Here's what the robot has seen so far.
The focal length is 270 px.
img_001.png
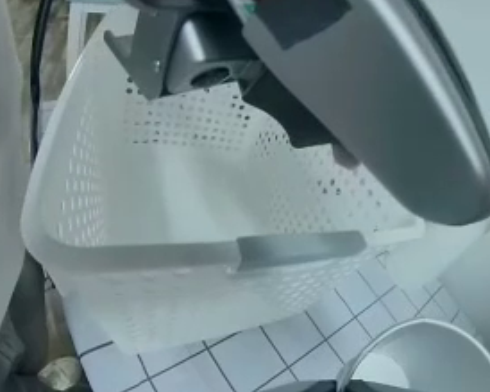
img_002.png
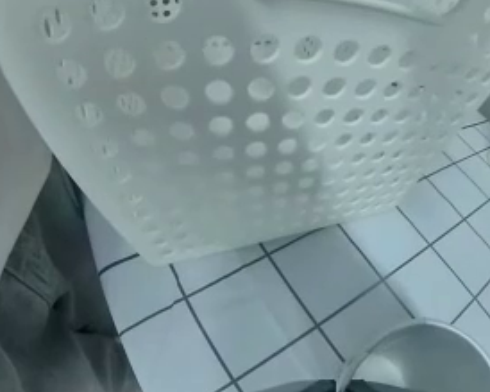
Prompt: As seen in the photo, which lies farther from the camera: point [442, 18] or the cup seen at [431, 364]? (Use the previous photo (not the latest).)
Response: point [442, 18]

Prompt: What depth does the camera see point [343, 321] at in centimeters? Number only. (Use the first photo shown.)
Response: 34.9

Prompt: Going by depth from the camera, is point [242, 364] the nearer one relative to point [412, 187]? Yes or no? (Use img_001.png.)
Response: No.

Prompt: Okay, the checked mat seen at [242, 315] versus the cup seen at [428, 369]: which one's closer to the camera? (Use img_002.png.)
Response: cup

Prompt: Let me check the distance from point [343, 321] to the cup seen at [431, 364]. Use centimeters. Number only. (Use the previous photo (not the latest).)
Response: 27.5

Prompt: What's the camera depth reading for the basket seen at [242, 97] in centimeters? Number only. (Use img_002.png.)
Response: 11.1

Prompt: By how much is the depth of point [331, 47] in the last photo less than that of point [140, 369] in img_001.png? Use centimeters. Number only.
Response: 15.9

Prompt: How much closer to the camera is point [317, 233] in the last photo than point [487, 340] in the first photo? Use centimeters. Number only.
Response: 17.6

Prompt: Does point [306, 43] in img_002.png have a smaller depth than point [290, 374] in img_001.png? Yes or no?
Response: Yes.

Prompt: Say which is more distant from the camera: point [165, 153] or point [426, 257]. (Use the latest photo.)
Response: point [426, 257]

